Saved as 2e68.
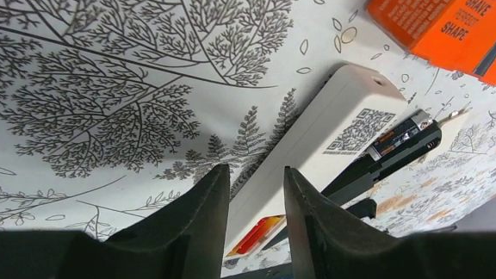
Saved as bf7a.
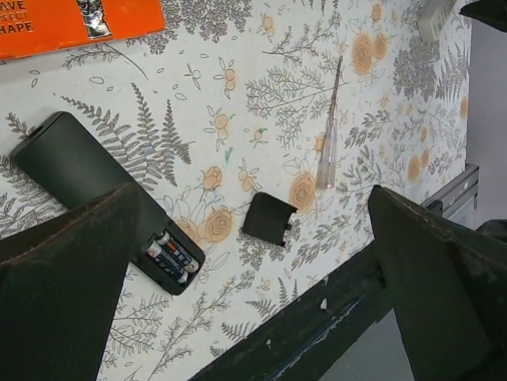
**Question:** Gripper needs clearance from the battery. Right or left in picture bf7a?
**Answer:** Right

